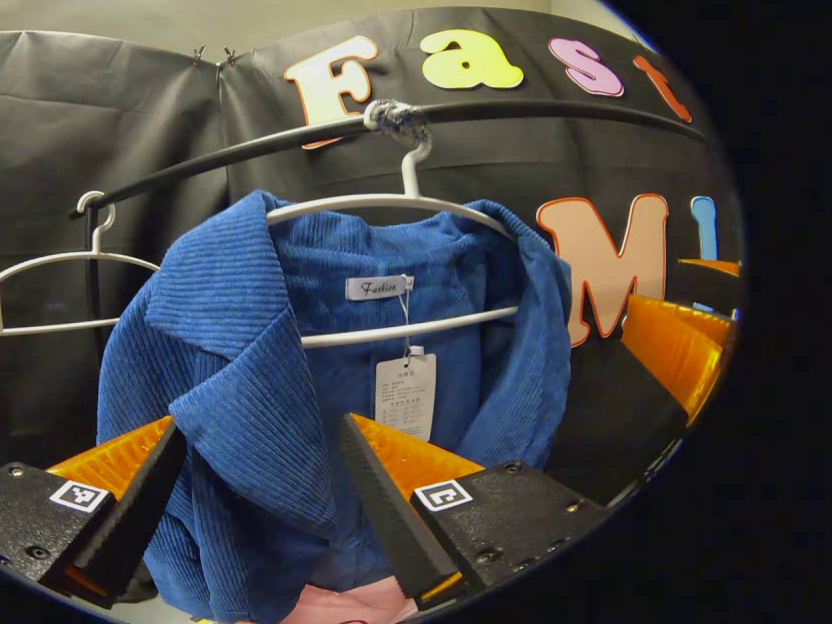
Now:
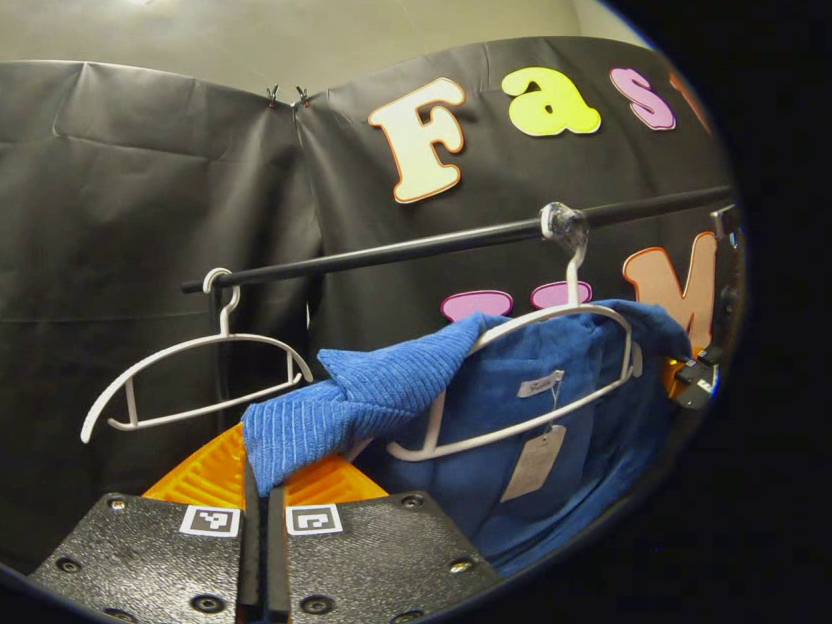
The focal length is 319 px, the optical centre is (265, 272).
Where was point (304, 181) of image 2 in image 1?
[217, 131]
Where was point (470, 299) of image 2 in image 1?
hidden
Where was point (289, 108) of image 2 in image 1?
[213, 67]
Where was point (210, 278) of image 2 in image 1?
[85, 199]
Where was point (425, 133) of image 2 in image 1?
[334, 85]
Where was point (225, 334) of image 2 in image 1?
[95, 252]
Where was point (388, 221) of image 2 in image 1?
[293, 166]
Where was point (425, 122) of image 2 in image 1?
[336, 75]
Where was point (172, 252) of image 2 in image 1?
[73, 193]
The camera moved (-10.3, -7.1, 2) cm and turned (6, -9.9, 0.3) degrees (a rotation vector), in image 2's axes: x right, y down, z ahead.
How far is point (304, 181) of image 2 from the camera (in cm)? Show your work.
Same point in image 1: (217, 131)
Lens distortion: too large to triangulate
Depth ≈ 89.9 cm
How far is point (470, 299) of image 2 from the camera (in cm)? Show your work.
Same point in image 1: hidden, so can't triangulate
Depth ≈ 55.2 cm
